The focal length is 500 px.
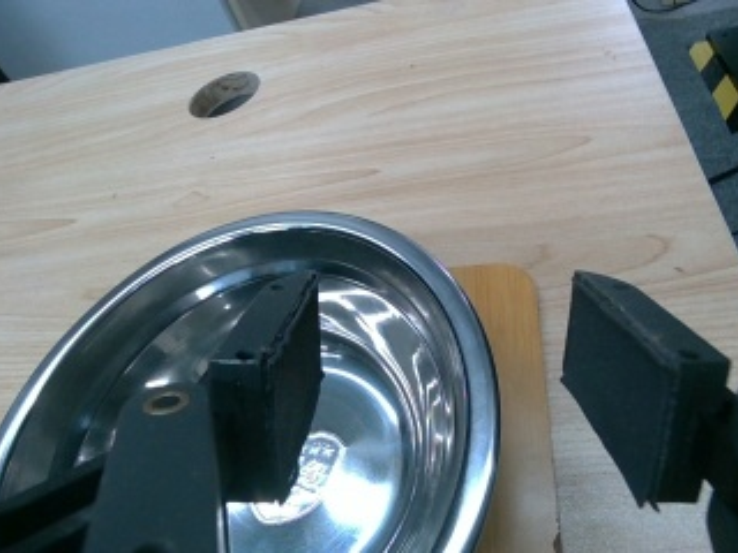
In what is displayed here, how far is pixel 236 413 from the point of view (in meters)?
0.07

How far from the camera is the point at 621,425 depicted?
0.257 ft

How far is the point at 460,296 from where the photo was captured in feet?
0.42

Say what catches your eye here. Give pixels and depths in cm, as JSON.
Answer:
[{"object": "shiny steel bowl", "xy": [400, 346], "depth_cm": 15.1}]

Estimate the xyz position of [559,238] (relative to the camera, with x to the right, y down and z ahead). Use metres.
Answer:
(0.074, -0.015, 0.190)

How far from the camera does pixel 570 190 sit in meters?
0.20

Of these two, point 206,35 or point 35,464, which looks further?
point 206,35

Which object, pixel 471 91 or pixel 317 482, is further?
pixel 471 91

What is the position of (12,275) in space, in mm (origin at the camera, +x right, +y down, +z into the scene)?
(-187, -1, 275)

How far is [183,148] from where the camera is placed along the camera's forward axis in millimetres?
306

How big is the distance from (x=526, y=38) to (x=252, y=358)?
270 mm

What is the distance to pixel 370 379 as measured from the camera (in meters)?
0.16

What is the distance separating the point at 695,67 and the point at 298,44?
1145 millimetres

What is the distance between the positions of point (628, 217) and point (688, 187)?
0.090ft

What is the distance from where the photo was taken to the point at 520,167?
21.9 cm

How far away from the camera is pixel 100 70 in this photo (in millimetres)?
412

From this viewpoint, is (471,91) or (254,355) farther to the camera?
(471,91)

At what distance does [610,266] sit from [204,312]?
144 millimetres
